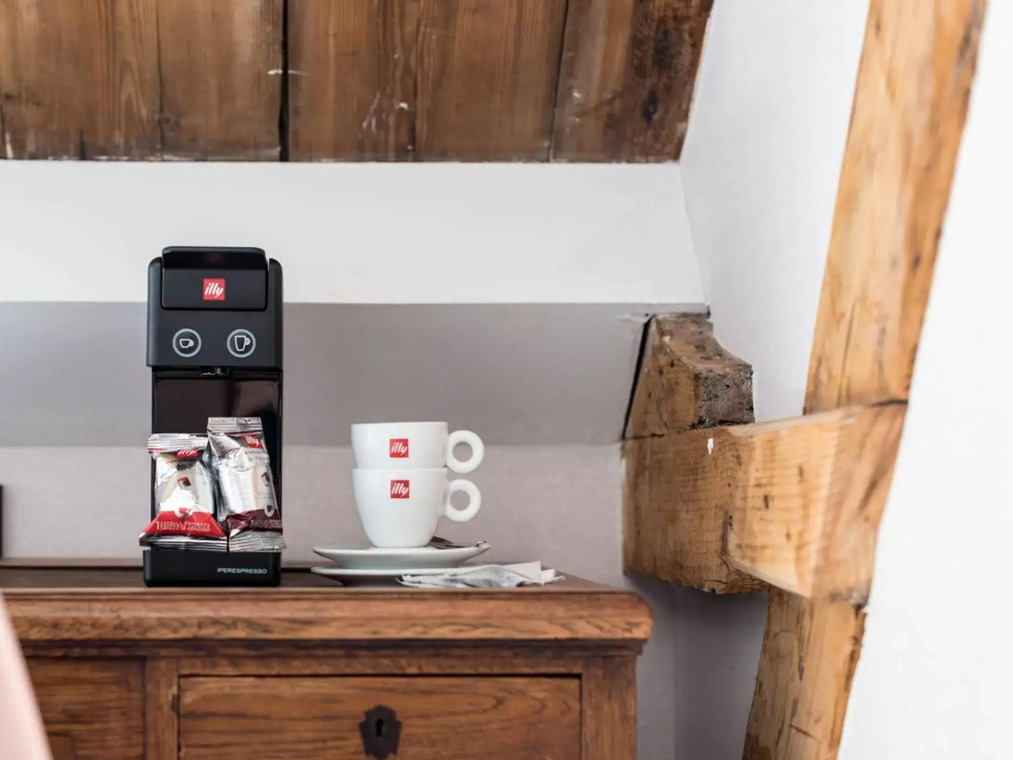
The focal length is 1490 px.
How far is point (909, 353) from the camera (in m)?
0.941
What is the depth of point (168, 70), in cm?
129.7
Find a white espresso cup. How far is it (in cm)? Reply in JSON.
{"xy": [408, 504], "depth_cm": 116.7}
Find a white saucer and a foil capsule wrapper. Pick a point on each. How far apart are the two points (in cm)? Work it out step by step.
White saucer: pixel (401, 557), depth ~ 114.4 cm
Foil capsule wrapper: pixel (245, 483), depth ~ 110.5 cm
Offset across the image ~ 13.1 cm
Depth offset = 114.4 - 110.5 = 3.9 cm
Straight-line distance = sqrt(offset across the image**2 + depth offset**2) = sqrt(13.1**2 + 3.9**2) = 13.7 cm
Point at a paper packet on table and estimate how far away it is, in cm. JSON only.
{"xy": [485, 576], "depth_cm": 110.0}
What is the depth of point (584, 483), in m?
1.456
